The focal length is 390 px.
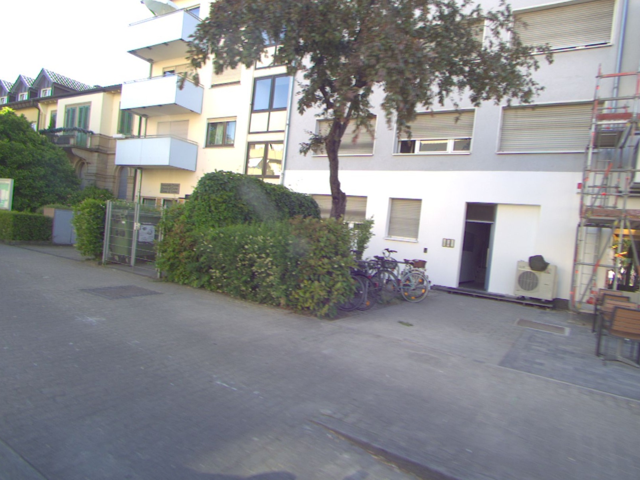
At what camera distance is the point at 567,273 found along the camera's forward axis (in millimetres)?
10578

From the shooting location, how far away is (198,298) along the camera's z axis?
7244mm

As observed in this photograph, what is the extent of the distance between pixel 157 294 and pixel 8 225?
9228 mm

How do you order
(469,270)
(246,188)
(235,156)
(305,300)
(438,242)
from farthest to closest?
(235,156)
(469,270)
(438,242)
(246,188)
(305,300)

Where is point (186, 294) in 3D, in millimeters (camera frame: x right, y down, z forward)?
(-2483, 975, 7504)

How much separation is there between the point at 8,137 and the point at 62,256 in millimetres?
10321

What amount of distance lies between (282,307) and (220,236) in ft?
6.27

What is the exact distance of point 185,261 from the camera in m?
8.44

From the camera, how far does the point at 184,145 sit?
18827mm

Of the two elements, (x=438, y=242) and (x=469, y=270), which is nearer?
(x=438, y=242)

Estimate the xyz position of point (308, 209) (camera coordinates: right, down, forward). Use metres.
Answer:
(-0.33, -0.82, 11.18)

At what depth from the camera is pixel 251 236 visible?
7607 mm

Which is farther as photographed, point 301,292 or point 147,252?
point 147,252

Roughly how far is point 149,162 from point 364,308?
14894mm

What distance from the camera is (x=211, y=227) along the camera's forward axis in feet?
28.1

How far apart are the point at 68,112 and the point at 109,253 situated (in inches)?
776

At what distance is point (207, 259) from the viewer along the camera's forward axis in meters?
8.17

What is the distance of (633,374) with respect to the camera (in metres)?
5.01

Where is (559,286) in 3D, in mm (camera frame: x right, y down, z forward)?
(6732, 1257, 10668)

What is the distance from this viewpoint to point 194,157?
19.3 m

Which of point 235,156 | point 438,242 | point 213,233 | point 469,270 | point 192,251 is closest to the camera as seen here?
point 213,233

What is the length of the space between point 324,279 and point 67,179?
1812 centimetres

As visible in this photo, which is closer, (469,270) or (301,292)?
(301,292)
